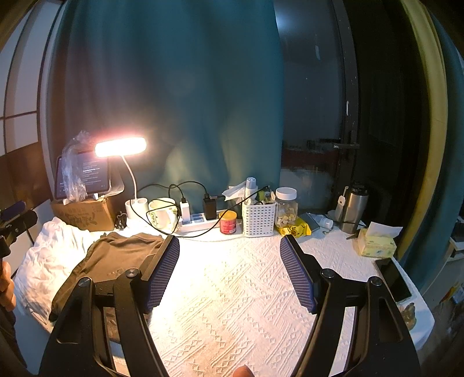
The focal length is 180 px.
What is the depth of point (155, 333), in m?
0.237
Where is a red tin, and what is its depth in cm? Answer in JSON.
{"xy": [228, 222], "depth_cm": 54.7}
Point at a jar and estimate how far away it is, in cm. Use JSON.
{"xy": [286, 207], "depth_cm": 51.2}
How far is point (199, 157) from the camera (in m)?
0.536
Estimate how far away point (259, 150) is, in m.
0.501
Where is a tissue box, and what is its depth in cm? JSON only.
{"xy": [375, 244], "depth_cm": 36.5}
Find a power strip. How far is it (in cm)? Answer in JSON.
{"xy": [200, 223], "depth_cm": 57.9}
